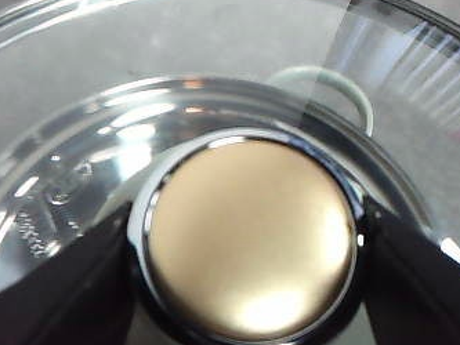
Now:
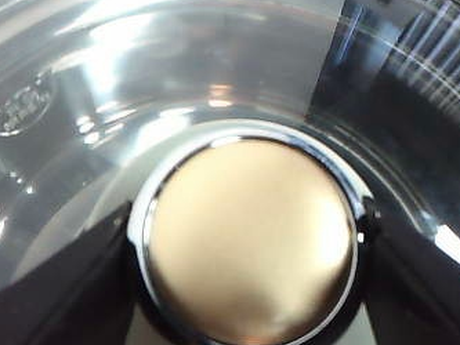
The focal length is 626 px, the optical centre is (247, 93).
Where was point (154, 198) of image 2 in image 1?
moved
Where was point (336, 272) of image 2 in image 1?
moved
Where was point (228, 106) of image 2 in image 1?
hidden
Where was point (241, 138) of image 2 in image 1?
moved
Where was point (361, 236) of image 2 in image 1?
on the gripper
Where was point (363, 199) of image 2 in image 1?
on the gripper
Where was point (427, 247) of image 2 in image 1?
on the gripper
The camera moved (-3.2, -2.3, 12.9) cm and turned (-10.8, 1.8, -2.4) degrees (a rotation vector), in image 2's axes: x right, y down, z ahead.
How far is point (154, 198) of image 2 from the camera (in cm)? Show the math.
Match in image 1: it moved, so can't triangulate
Depth by eye ≈ 11.0 cm
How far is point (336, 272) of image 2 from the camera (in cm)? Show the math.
Match in image 1: it moved, so can't triangulate
Depth by eye ≈ 10.6 cm
